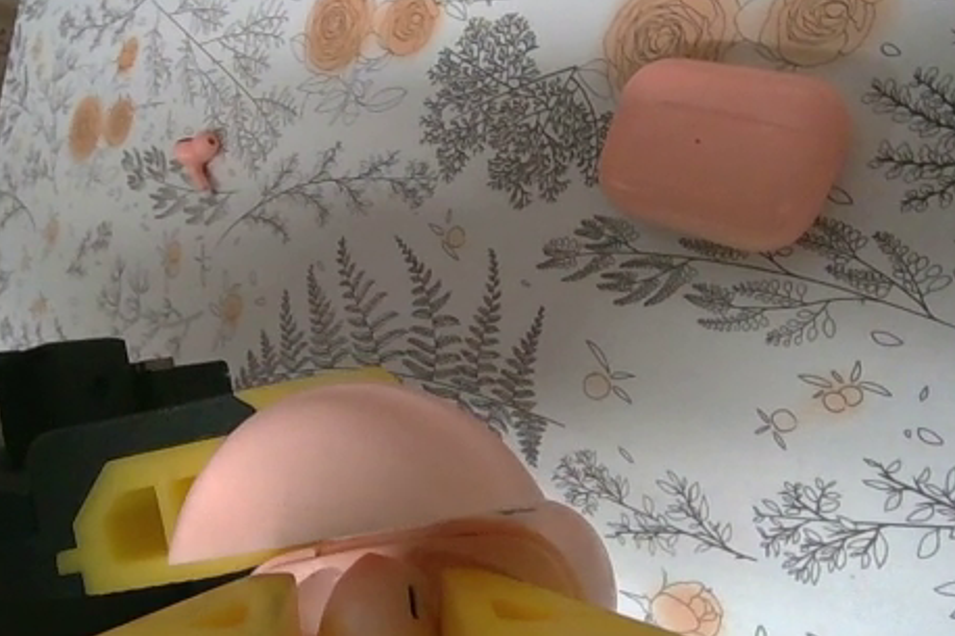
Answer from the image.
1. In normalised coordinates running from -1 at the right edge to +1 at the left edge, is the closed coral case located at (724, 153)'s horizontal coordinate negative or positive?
negative
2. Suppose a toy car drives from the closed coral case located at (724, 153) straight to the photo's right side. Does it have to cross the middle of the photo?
no
